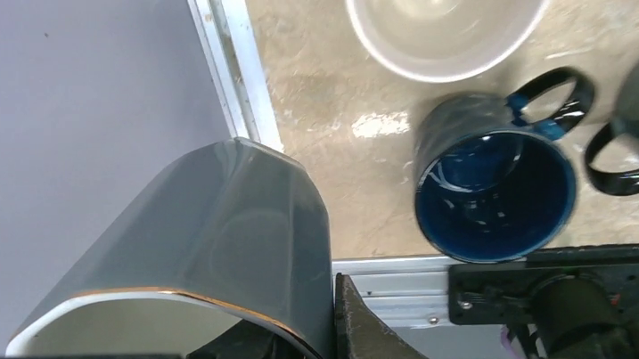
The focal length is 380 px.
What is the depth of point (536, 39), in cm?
24.3
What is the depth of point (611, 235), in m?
0.315
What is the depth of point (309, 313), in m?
0.098
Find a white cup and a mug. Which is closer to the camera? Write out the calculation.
White cup: pixel (437, 40), depth ≈ 21.3 cm
Mug: pixel (495, 173), depth ≈ 26.7 cm
Compare the depths: 21.3 < 26.7
Closer to the camera: white cup
